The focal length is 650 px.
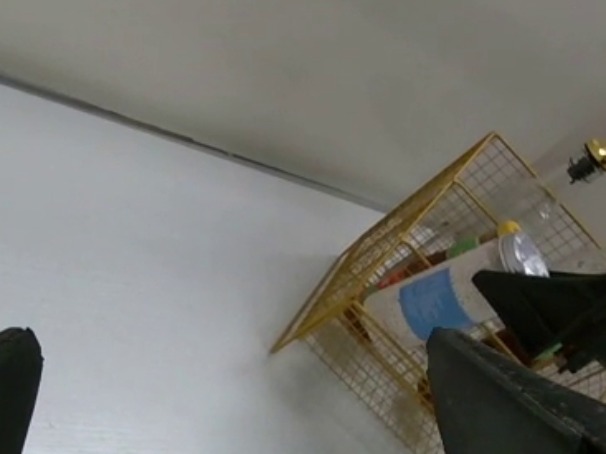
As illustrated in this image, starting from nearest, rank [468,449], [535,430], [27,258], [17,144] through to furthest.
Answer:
[535,430] < [468,449] < [27,258] < [17,144]

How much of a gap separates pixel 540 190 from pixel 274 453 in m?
0.358

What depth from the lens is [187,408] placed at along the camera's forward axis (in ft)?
1.715

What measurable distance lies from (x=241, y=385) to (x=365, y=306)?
0.133m

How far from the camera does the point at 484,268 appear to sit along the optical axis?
1.663 ft

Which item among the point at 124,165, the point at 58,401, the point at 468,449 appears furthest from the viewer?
the point at 124,165

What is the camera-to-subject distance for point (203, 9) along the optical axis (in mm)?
627

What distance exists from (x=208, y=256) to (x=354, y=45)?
279 mm

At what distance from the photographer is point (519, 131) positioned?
0.925 meters

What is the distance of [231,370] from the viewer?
0.578 metres

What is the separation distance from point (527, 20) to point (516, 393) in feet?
2.432

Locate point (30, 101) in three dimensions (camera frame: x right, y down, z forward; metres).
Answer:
(-0.261, -0.120, 0.608)

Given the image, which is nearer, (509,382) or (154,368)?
(509,382)

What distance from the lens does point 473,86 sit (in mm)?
825

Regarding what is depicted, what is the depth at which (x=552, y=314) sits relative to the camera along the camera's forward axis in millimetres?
466

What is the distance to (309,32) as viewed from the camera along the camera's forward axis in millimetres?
685

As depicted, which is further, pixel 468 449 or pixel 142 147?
pixel 142 147

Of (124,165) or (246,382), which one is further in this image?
(124,165)

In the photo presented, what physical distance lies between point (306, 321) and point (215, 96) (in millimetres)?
271

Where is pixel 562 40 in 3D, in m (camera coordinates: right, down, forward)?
(0.306, -0.220, 0.803)

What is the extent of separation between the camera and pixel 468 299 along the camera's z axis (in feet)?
1.695

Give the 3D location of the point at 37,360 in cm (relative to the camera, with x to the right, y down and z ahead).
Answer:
(-6.3, 3.2, 14.6)

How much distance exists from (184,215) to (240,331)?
0.134 metres
